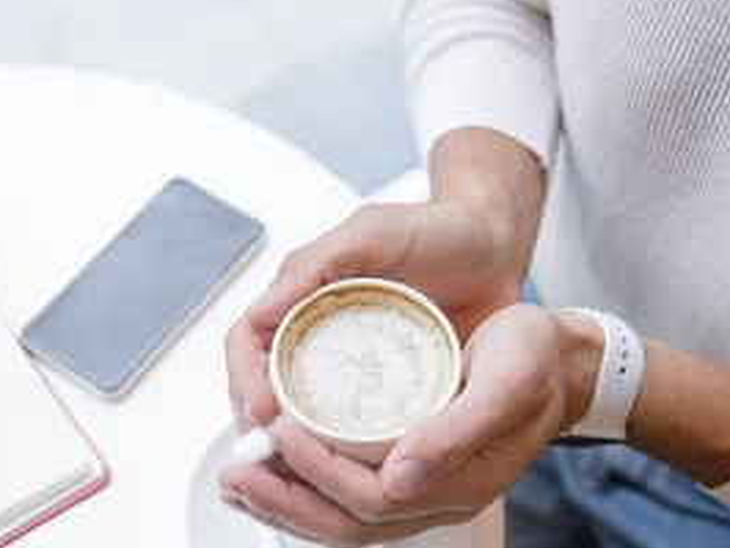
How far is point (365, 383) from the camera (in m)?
0.711
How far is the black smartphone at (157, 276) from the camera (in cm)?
95.5
